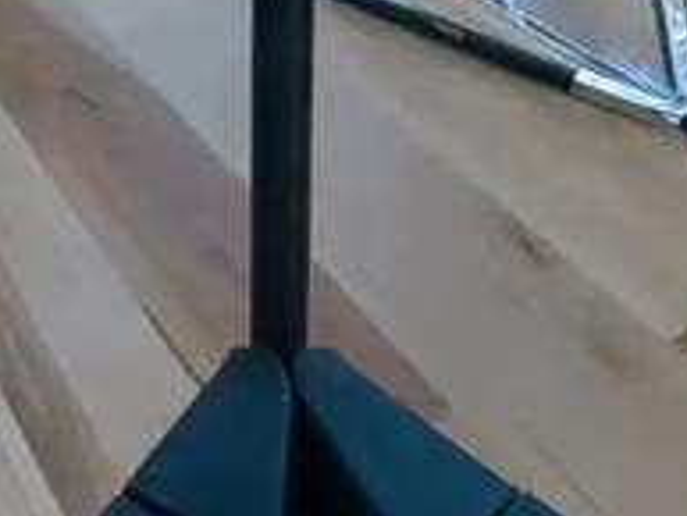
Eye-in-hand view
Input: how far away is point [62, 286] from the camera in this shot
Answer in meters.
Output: 0.322 meters
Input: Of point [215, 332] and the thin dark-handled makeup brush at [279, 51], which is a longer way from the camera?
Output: Point [215, 332]
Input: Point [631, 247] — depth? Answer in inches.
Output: 10.8 inches
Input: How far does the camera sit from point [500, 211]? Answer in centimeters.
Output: 29.3 centimeters
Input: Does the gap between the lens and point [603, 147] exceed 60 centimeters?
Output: No
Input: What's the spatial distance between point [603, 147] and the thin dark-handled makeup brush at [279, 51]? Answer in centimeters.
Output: 20.1 centimeters
